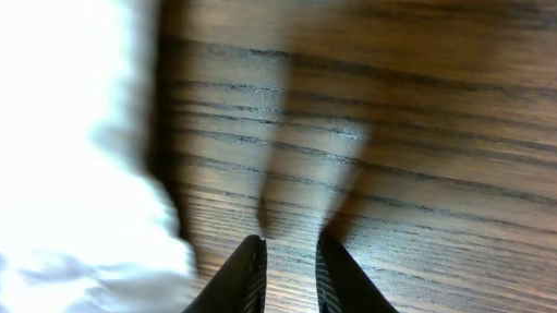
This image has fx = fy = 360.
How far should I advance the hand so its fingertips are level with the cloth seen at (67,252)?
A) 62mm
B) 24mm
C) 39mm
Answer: B)
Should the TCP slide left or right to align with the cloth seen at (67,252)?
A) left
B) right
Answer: A)
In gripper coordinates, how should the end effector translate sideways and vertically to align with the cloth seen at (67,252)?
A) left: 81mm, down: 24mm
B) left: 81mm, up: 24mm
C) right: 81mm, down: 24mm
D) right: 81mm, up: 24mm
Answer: A)
